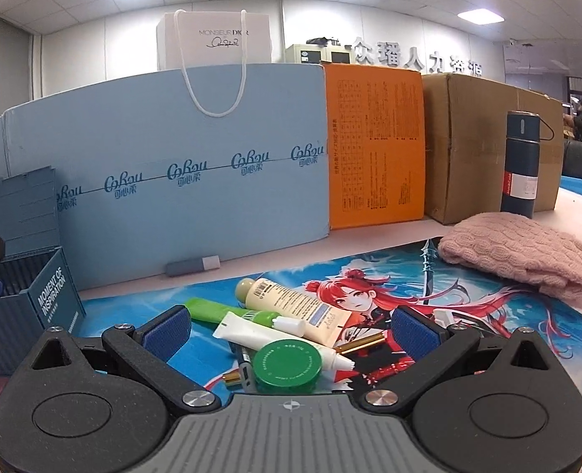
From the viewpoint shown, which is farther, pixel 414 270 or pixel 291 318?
pixel 414 270

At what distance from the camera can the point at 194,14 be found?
329mm

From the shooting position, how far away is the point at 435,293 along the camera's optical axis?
1.081 ft

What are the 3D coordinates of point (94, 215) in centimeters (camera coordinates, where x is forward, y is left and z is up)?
(35.0, 25.8, 2.8)

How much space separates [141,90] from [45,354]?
1.182 feet

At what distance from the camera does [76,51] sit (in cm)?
275.8

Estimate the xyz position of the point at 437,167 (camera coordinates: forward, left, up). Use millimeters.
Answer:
(516, -268, 125)

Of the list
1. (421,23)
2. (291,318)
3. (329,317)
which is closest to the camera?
(291,318)

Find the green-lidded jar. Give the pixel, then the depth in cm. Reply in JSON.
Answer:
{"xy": [290, 366], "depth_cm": 19.9}

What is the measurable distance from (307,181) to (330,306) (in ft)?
0.70

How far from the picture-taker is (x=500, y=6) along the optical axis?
101.55 inches

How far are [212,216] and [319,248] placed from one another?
0.17 meters

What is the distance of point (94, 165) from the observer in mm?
332

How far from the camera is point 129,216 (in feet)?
1.22

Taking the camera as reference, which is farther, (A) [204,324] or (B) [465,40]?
(B) [465,40]

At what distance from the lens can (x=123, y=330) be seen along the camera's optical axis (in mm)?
86

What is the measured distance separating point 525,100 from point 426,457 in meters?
0.69

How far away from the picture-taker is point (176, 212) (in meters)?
0.40
